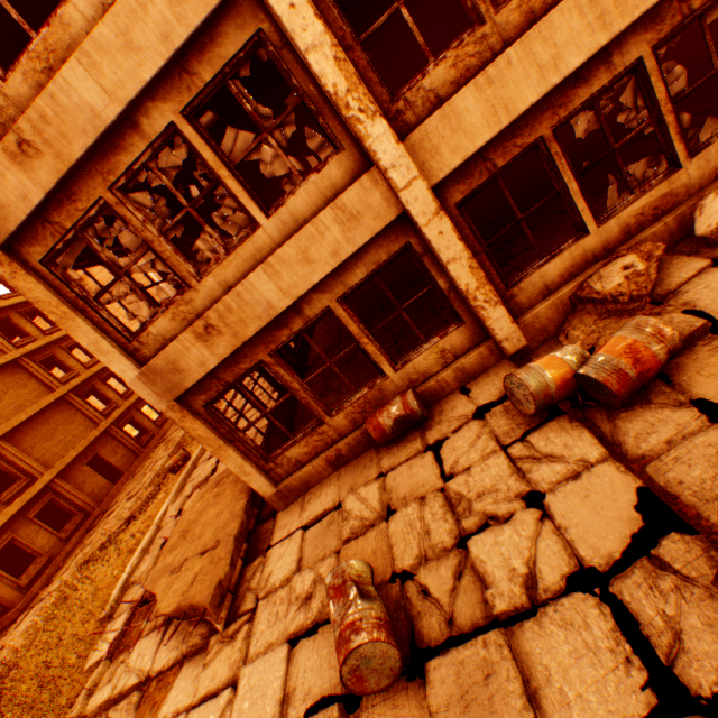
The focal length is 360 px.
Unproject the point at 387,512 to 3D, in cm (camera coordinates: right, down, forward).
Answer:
(38, 205, 482)

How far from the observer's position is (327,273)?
5.14m

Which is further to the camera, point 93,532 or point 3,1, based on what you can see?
point 93,532

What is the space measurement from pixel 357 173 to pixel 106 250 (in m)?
5.15

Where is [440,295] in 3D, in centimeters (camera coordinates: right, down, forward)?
(125, -98, 553)

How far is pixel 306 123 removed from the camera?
11.9m

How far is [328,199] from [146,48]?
255 centimetres

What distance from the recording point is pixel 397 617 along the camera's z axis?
357cm

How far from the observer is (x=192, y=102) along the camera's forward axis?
14.5 feet

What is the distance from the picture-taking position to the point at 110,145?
453 centimetres

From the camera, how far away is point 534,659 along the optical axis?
2.71m

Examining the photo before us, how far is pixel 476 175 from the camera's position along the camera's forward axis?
486cm

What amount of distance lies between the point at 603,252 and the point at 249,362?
18.5 ft

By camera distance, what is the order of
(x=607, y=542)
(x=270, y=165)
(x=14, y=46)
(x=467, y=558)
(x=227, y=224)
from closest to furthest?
(x=607, y=542)
(x=467, y=558)
(x=14, y=46)
(x=270, y=165)
(x=227, y=224)

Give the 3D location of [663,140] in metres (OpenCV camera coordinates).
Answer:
(4.12, -2.95, 4.85)

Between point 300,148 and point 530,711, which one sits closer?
point 530,711

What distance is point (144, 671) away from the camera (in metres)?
5.87

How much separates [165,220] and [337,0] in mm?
6120

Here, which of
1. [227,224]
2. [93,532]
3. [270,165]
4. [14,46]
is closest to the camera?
[14,46]

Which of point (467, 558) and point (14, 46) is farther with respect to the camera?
point (14, 46)

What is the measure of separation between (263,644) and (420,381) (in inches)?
165

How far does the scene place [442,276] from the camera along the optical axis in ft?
17.6

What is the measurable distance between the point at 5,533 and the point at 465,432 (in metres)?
21.6
